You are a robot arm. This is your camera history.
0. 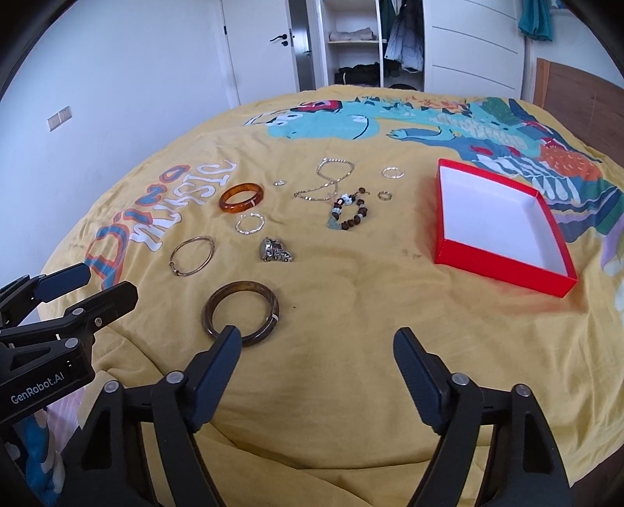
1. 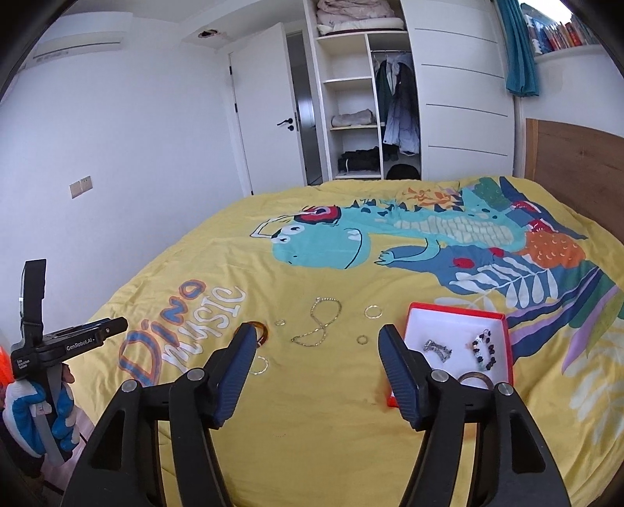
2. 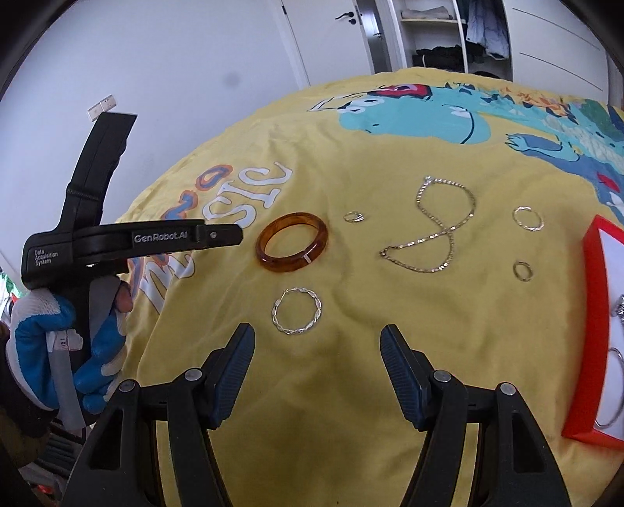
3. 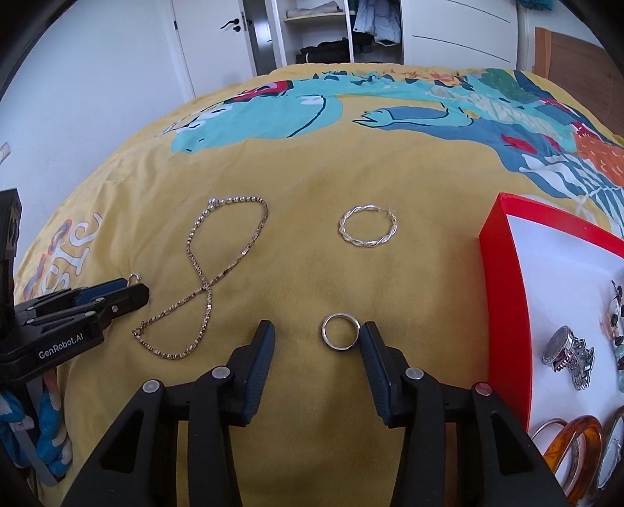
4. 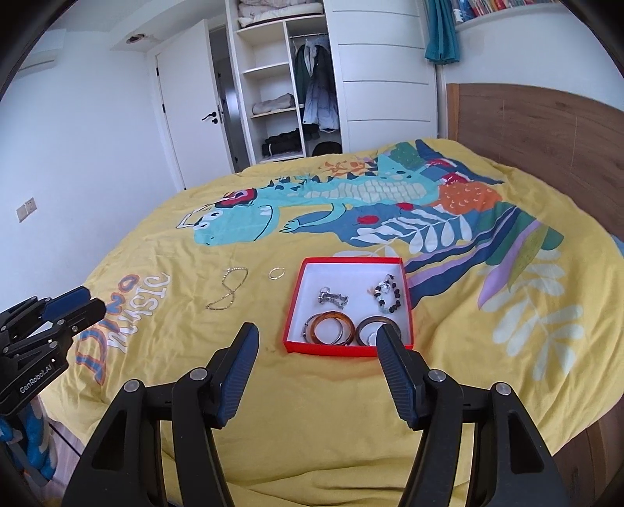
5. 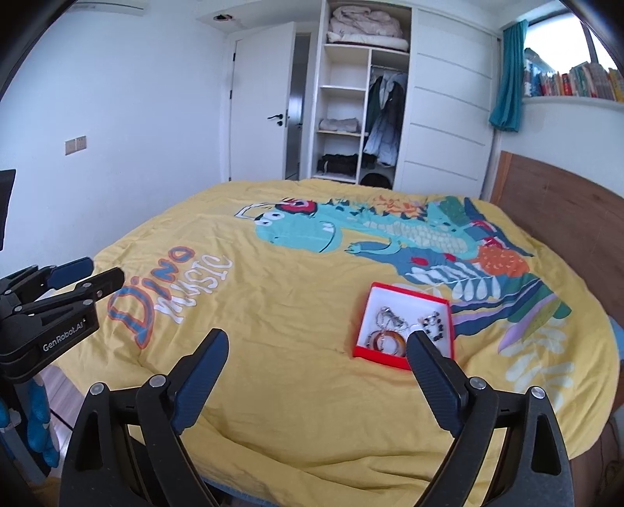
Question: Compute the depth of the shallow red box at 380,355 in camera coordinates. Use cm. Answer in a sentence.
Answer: The camera is separated from the shallow red box at 380,355 by 41.2 cm.

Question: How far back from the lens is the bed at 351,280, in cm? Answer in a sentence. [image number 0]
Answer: The bed at 351,280 sits 23.7 cm from the camera.

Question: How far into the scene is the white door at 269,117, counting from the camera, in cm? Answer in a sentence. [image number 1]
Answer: The estimated depth of the white door at 269,117 from the camera is 184.0 cm.

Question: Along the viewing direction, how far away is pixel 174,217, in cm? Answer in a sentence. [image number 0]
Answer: Relative to the camera, pixel 174,217 sits at a depth of 33.8 cm.

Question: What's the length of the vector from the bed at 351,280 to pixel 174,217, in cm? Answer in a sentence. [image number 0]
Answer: Between the bed at 351,280 and pixel 174,217, the distance is 29.9 cm.

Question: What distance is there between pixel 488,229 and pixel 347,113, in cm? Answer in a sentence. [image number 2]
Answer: Pixel 488,229 and pixel 347,113 sit about 42.4 cm from each other.

